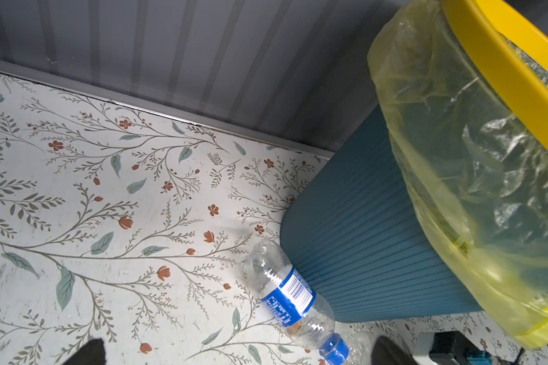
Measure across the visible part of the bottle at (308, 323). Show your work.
True size ≈ 5.7 cm
Endpoints: (291, 339), (329, 305)
Size in pixels = √((329 − 291)² + (339 − 305)²) = 51 px
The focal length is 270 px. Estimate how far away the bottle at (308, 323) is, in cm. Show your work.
Depth = focal length × true size / size in pixels = 270 × 5.7 / 51 = 30.2 cm
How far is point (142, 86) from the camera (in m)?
0.437
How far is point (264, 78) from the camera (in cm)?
43.8
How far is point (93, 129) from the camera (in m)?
0.367
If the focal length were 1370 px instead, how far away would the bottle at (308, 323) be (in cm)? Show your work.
Depth = focal length × true size / size in pixels = 1370 × 5.7 / 51 = 153.1 cm
